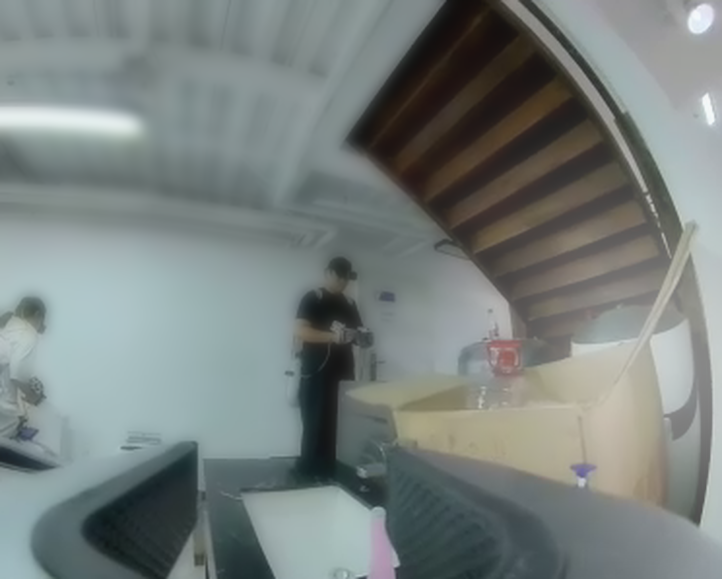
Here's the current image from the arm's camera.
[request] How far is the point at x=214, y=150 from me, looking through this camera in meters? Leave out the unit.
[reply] 1.94
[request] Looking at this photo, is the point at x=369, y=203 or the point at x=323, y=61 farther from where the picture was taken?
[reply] point at x=369, y=203
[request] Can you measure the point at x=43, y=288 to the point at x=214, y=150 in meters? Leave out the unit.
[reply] 1.85
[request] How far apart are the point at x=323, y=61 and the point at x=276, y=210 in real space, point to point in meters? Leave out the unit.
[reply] 1.39
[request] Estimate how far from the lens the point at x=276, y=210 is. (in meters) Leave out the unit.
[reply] 2.56
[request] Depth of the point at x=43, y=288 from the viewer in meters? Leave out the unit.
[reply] 1.51
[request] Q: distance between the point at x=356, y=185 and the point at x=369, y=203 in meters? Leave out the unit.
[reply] 0.32
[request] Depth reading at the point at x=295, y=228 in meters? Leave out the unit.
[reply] 2.54
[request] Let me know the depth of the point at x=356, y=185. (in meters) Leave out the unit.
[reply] 2.52
